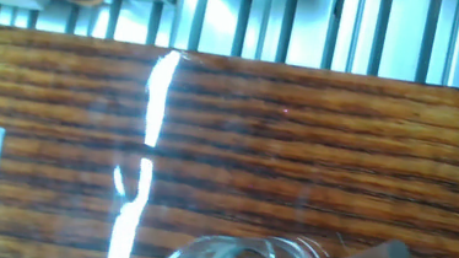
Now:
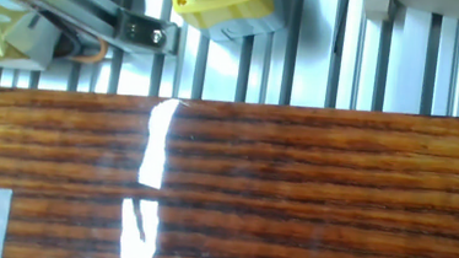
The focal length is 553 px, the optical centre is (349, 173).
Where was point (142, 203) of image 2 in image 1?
[132, 151]
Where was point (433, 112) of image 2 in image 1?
[428, 80]
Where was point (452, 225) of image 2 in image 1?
[438, 194]
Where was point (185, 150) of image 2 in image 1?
[178, 101]
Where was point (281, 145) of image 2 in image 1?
[274, 103]
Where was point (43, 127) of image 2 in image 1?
[38, 67]
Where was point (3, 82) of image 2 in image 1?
[1, 20]
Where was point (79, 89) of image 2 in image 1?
[76, 32]
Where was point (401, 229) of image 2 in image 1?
[388, 194]
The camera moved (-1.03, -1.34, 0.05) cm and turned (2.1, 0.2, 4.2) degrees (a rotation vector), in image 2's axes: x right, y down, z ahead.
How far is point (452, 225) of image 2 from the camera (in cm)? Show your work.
Same point in image 1: (438, 194)
Lens distortion: small
Corrected for the turn = (438, 194) rotated by (-2.1, -0.2, -4.2) degrees = (438, 208)
Parallax in y = 208 - 225 = -17 px
Pixels from centre = 208 - 173 = 35 px
Depth = (focal length × move down - pixels from centre × move ahead) / parallax = (553 × (-1.34) - 35 × 0.05) / (-17) = (-741.02 - 1.75) / (-17) = -742.77 / (-17) = 43.7 cm
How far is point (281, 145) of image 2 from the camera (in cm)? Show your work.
Same point in image 1: (274, 103)
Lens distortion: small
Corrected for the turn = (274, 103) rotated by (-2.1, -0.2, -4.2) degrees = (268, 129)
Parallax in y = 129 - 145 = -16 px
Pixels from centre = 129 - 173 = -44 px
Depth = (focal length × move down - pixels from centre × move ahead) / parallax = (553 × (-1.34) - (-44) × 0.05) / (-16) = (-741.02 - (-2.2)) / (-16) = -738.82 / (-16) = 46.2 cm
